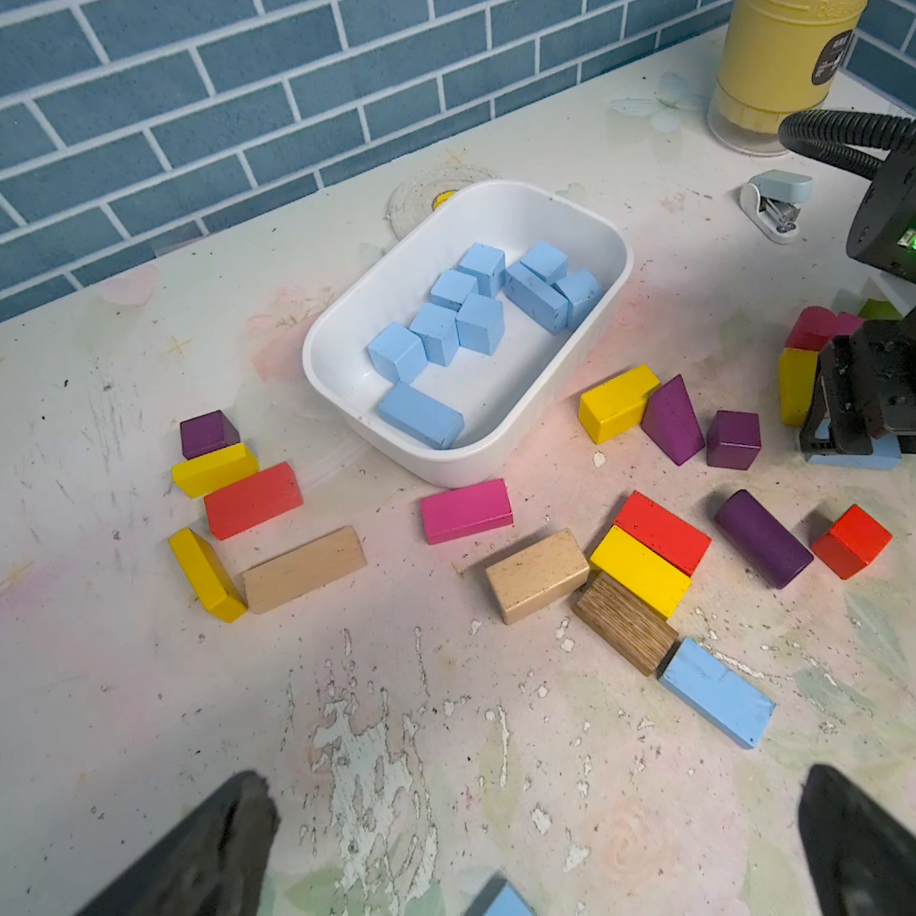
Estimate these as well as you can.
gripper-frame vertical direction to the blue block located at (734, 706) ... down
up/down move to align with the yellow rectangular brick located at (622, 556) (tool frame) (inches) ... down 4.6
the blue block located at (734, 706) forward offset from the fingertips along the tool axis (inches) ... 6.1
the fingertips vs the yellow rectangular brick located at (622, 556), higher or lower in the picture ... lower
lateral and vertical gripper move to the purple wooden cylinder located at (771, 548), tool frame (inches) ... right 5.9, down 4.2
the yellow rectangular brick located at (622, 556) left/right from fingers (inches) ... right 2.3
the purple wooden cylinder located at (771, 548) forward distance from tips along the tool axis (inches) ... 8.6
